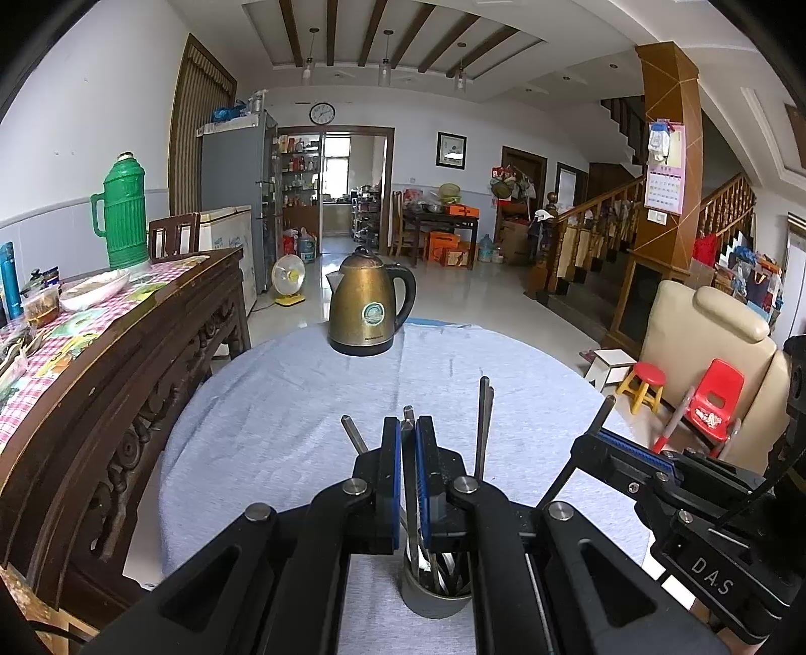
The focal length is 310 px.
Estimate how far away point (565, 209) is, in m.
2.67
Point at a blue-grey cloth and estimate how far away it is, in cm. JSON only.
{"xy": [261, 433], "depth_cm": 43.2}
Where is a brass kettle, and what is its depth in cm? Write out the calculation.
Location: (362, 326)
Opposite edges: (339, 352), (383, 263)
Size in the image = sqrt((383 - 339)^2 + (352 - 263)^2) = 99 px
Physical size ≈ 21.4 cm
Distance = focal length * physical size / size in the image = 310 * 21.4 / 99 = 67.0 cm
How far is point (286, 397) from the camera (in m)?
0.52
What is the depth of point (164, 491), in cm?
29.5
